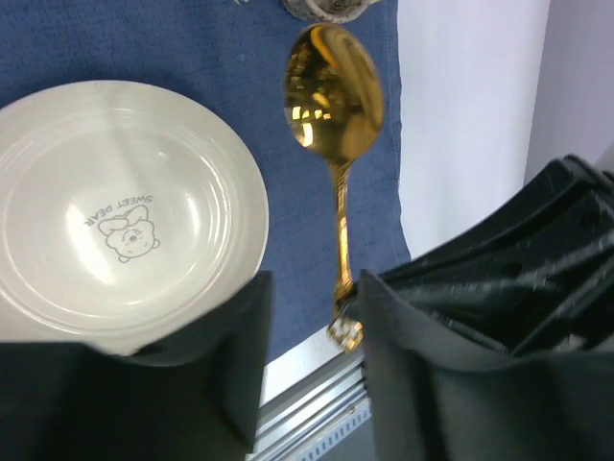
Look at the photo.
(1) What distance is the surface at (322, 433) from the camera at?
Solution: 49.7 cm
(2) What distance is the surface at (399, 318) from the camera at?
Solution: 9.3 cm
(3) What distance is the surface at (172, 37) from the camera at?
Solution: 23.8 cm
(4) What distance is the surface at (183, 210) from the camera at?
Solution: 28.0 cm
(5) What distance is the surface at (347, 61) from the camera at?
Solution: 13.4 cm
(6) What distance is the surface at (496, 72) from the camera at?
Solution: 45.1 cm
